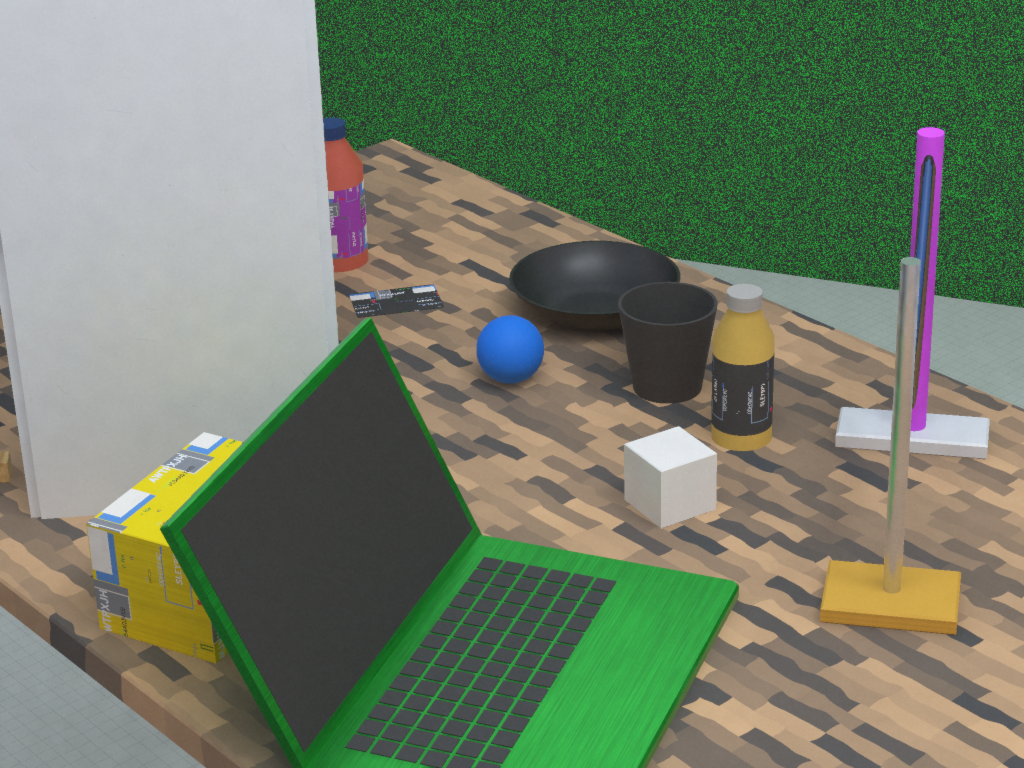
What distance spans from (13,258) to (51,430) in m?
0.156

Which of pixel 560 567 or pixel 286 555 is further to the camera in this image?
pixel 560 567

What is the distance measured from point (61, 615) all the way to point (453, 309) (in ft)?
1.971

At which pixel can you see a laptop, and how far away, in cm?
(424, 599), 178.8 cm

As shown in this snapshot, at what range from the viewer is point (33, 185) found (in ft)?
5.921

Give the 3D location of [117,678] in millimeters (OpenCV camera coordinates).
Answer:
(-297, 221, 1750)

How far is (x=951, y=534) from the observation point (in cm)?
188.2

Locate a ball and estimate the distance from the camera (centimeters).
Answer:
(510, 349), 209.4 centimeters

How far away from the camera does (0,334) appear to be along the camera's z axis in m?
2.251

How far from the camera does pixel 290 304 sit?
1873 millimetres

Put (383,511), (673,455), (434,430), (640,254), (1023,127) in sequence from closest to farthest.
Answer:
(383,511)
(673,455)
(434,430)
(640,254)
(1023,127)

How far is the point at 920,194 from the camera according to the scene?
6.209 ft

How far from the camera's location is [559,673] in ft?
5.596

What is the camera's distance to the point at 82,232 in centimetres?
182.7

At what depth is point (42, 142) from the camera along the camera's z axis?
178.9cm

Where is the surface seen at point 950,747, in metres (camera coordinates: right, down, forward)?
(0.308, 0.255, 1.634)

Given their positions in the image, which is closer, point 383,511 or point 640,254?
point 383,511

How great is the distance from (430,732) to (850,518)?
0.448 metres

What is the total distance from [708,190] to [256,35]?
8.871ft
